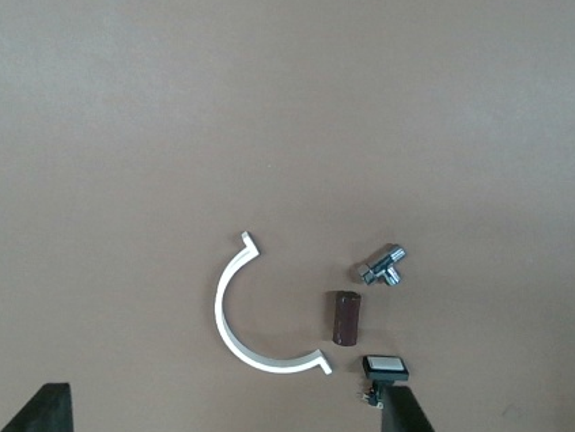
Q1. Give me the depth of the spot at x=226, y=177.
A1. approx. 61.5 centimetres

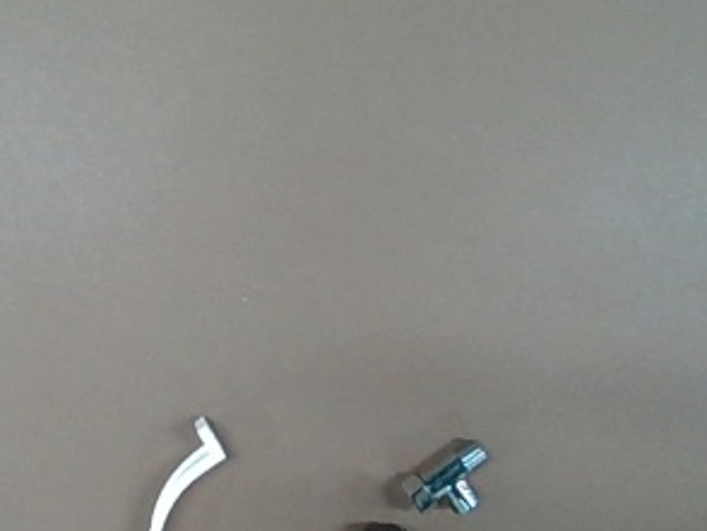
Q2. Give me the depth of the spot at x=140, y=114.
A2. approx. 59.5 centimetres

